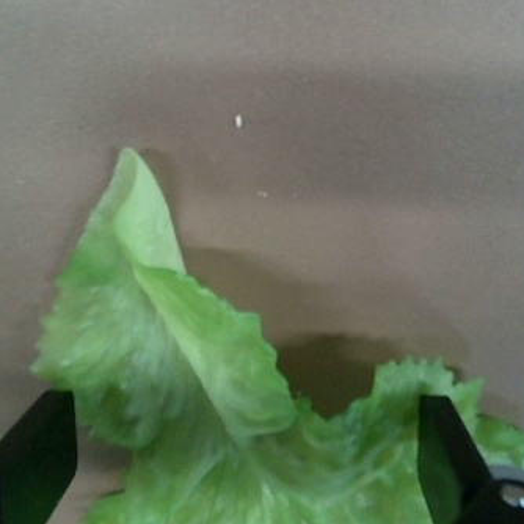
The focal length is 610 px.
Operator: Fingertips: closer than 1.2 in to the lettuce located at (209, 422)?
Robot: yes
